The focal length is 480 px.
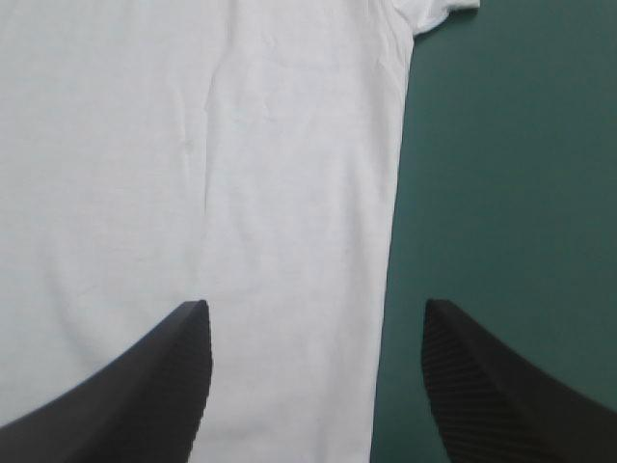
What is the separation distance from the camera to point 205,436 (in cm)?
26.9

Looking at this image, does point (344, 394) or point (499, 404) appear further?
point (344, 394)

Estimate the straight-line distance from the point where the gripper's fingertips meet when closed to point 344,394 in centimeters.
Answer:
17.0

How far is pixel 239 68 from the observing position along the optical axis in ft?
1.266

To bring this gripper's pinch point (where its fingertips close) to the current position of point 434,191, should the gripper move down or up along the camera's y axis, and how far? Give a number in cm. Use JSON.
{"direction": "up", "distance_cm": 4.4}

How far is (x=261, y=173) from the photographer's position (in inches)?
13.09

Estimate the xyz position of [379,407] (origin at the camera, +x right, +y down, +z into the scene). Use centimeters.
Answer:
(4.0, 11.1, 26.8)

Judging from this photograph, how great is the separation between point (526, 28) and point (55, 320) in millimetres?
399

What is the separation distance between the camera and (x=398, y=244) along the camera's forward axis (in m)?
0.308

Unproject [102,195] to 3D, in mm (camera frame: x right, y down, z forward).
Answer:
(-149, -10, 348)

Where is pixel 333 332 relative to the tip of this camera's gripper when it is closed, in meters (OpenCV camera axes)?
(0.014, 0.043, 0.167)

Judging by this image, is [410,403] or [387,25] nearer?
[410,403]

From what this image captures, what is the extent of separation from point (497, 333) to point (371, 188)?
11.9 cm

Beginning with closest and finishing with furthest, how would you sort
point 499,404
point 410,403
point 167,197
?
point 499,404, point 410,403, point 167,197

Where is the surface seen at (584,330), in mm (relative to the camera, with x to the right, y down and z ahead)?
(158, 69, 275)

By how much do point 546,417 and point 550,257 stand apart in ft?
0.827

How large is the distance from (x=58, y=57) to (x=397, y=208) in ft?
1.051

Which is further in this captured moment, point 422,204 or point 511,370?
point 422,204

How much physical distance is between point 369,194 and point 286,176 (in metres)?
0.059

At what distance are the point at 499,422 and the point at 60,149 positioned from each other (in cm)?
37.7

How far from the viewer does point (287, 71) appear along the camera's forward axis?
38.0 cm

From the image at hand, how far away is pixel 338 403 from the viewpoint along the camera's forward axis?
272 millimetres

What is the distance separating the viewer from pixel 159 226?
13.04 inches

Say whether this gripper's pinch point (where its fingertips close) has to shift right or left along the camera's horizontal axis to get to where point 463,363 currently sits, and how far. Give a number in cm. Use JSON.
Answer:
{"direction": "right", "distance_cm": 2.9}

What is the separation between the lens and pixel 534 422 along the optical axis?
0.069 m

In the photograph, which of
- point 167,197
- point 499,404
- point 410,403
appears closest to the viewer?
point 499,404

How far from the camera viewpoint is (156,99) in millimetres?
381
